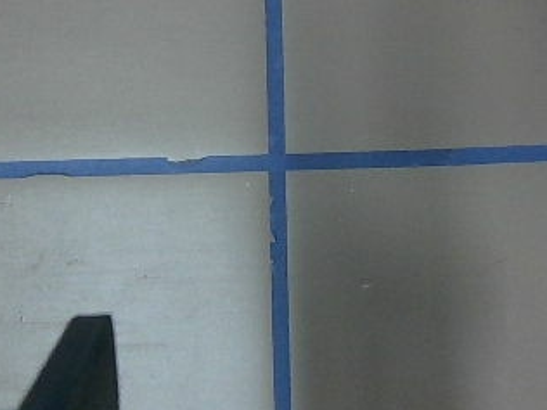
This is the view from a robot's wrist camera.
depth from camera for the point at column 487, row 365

0.477 meters or so.

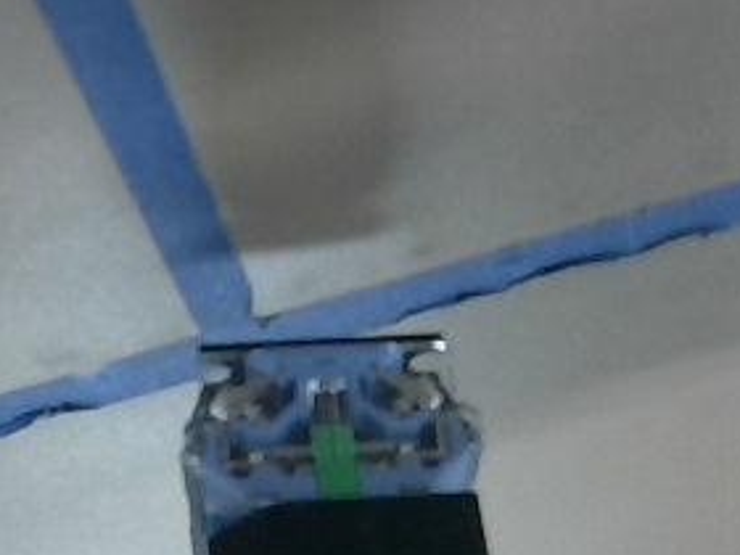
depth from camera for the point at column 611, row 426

0.230 meters or so.

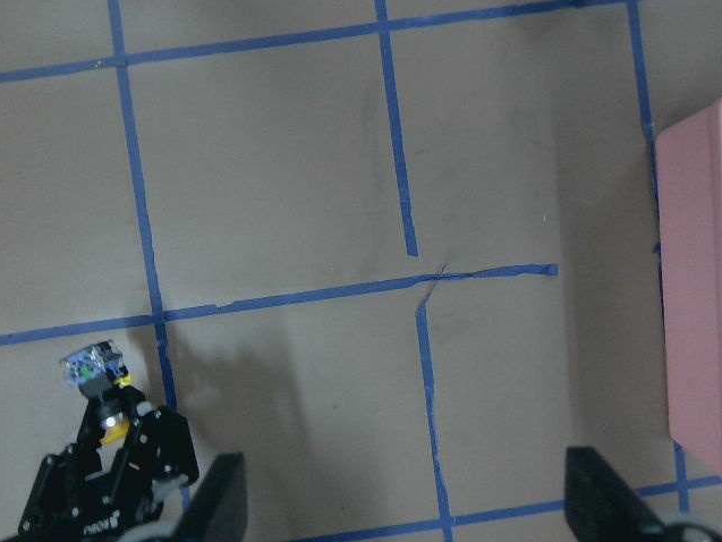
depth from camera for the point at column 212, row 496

0.121 meters or so.

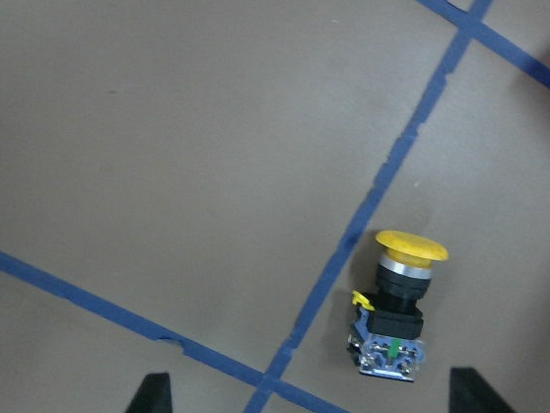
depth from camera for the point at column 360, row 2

0.248 meters or so.

